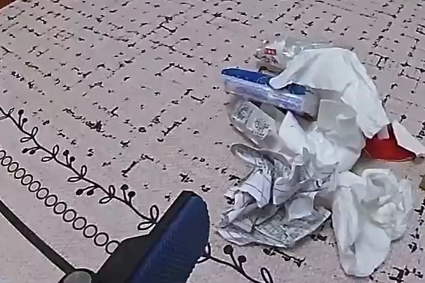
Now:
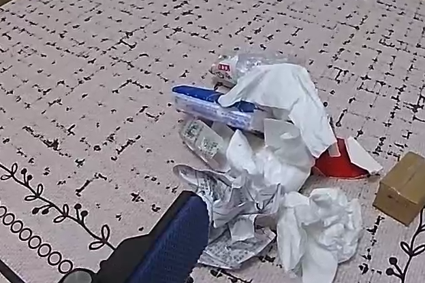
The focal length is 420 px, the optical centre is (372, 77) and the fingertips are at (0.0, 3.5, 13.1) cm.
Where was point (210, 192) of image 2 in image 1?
[269, 170]
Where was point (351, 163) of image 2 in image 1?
[399, 146]
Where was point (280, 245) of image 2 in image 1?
[336, 222]
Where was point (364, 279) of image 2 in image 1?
[414, 258]
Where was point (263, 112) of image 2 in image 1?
[314, 94]
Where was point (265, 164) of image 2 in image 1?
[316, 146]
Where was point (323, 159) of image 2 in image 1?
[373, 141]
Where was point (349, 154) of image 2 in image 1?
[396, 137]
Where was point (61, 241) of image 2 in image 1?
[108, 221]
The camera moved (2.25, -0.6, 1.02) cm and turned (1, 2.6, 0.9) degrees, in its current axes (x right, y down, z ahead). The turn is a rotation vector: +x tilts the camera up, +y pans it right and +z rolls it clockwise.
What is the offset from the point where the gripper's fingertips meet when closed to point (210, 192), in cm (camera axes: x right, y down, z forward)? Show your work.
Same point in image 1: (269, 170)
Lens distortion: too large to triangulate
Estimated depth: about 21.9 cm
Right of the camera: about -9.2 cm
Down from the camera: about 6.5 cm
Offset = (right, down, depth) - fingertips = (-9.2, 6.5, 21.9) - (0.0, 3.5, 13.1) = (-9.2, 3.0, 8.8) cm
Between the fingers? no
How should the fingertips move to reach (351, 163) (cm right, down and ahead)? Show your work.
Same point in image 1: (399, 146)
Lens distortion: small
Without the rotation = (399, 146) rotated by (-1, -2.6, -0.9) degrees = (381, 153)
Disparity in x = 381 - 351 = 30 px
Pixels from centre = 381 - 372 = 9 px
Depth = (focal length * move right - pixels from centre * move ahead) / disparity = (420 * 2.25 - 9 * 1.02) / 30 = (945 - 9.18) / 30 = 935.82 / 30 = 31.2 cm
Right of the camera = (x - centre x) * depth / focal length = (351 - 372) * 31.2 / 420 = -1.6 cm
Down from the camera = (y - centre y) * depth / focal length = (163 - 77) * 31.2 / 420 = 6.4 cm
Offset = (right, down, depth) - fingertips = (-1.6, 6.4, 31.2) - (0.0, 3.5, 13.1) = (-1.6, 2.9, 18.1) cm
Between the fingers? no
